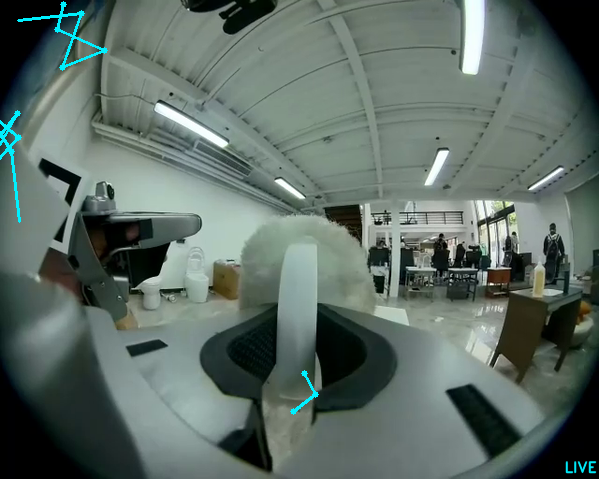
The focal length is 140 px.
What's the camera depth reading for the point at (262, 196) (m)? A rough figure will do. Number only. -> 3.8
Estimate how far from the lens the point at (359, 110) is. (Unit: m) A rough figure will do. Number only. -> 1.4
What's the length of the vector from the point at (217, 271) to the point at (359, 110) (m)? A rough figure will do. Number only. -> 3.9
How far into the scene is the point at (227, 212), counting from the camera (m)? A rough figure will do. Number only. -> 3.4
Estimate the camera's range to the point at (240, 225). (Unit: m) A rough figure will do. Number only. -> 3.7
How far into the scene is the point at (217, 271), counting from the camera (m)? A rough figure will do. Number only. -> 2.9
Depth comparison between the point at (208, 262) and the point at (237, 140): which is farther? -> point at (208, 262)
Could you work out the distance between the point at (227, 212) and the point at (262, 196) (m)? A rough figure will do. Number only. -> 1.0
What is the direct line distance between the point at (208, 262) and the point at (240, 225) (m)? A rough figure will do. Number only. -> 1.3
